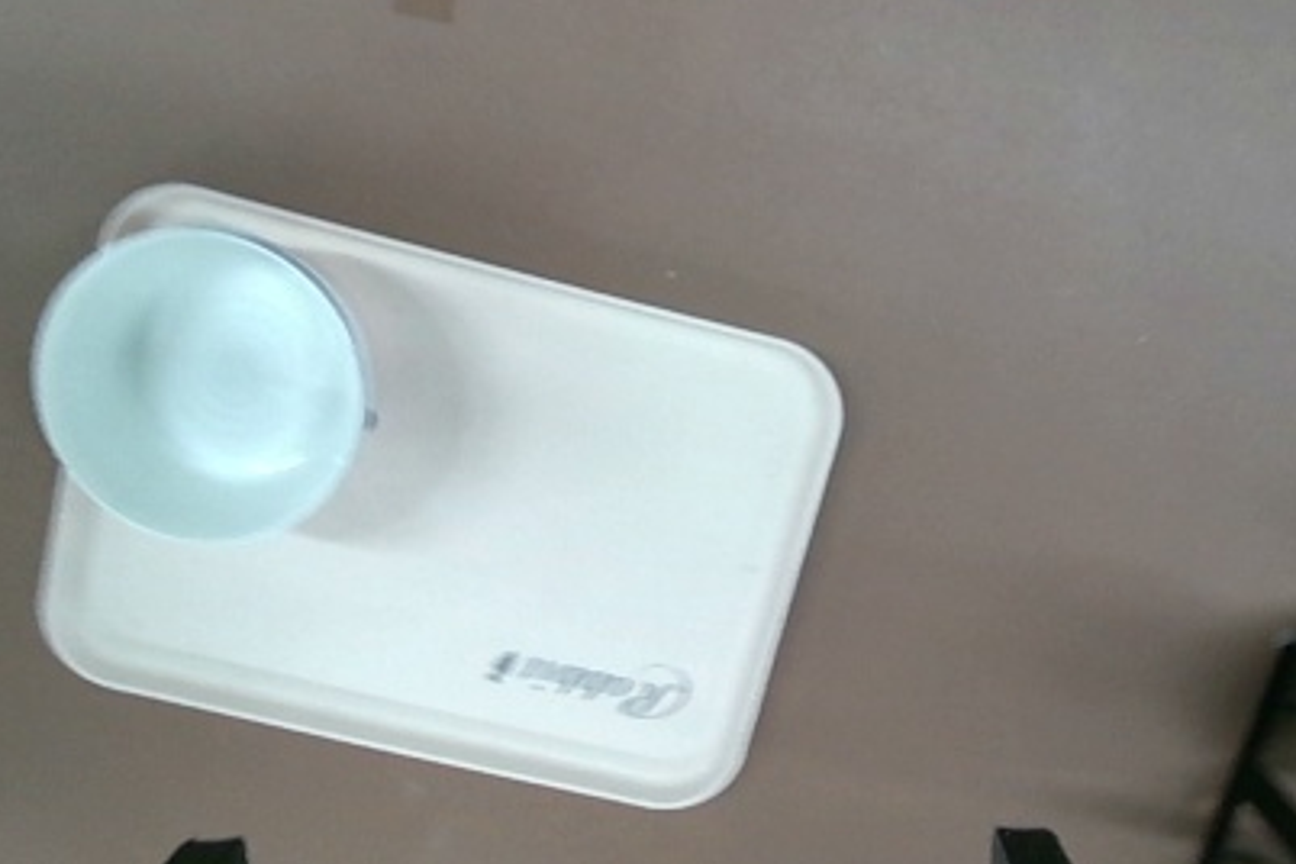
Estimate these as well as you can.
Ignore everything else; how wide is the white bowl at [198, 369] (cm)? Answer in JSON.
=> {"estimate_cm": 11.9}
